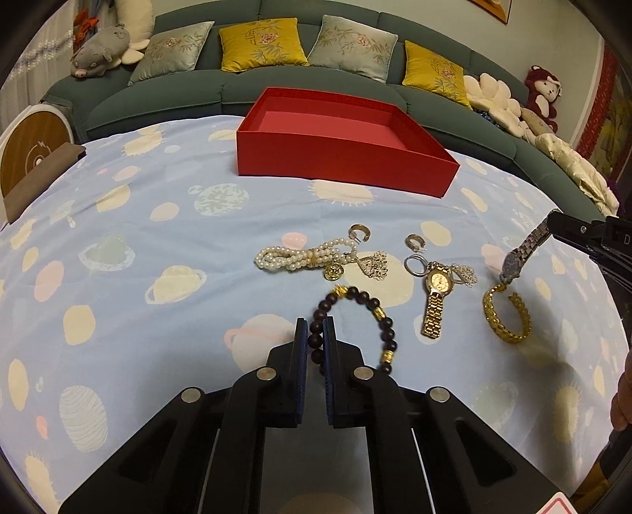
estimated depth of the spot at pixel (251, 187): 8.8 inches
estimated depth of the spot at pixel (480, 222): 9.8 inches
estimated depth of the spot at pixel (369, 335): 5.7 inches
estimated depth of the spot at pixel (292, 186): 9.0 inches
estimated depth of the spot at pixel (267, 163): 8.7 inches
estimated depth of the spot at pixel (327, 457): 3.8 inches
